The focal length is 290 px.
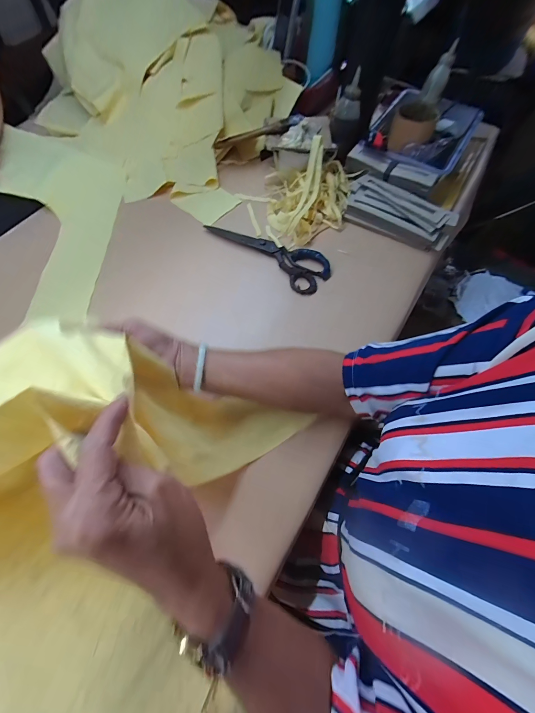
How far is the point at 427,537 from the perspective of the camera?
190 mm

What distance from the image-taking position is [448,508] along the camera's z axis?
7.46 inches

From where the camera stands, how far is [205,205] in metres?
0.541

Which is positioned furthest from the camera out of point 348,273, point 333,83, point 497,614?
point 333,83

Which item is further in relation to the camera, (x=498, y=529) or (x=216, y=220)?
(x=216, y=220)

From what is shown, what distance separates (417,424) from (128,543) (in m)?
0.215

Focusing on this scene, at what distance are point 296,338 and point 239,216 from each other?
243 millimetres

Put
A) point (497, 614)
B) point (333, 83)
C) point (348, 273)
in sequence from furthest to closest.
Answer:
point (333, 83) → point (348, 273) → point (497, 614)

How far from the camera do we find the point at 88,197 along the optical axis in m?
0.560

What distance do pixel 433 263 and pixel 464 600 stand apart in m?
0.466

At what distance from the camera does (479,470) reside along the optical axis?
18.1 centimetres

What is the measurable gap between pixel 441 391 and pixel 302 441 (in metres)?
0.182

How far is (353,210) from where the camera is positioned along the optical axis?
20.39 inches

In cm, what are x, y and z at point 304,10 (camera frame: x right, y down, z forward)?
(7.7, -72.7, 61.1)

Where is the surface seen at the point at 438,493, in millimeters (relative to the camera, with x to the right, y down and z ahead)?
(118, 94, 201)

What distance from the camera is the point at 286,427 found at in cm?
38.1

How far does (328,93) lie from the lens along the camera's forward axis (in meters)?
0.633

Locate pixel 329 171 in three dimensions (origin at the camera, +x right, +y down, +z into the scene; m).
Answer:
(0.115, -0.342, 0.536)

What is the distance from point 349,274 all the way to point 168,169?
0.405 metres

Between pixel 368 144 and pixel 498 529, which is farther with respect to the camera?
pixel 368 144

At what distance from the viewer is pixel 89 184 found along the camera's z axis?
1.824 feet

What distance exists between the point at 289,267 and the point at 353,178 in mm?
244

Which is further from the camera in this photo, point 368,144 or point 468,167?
point 468,167
